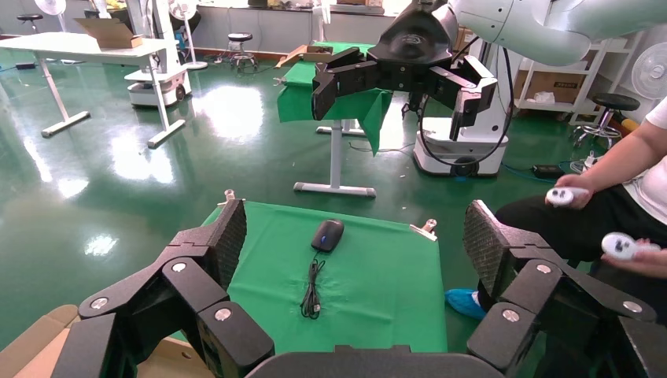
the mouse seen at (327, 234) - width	2.5 inches
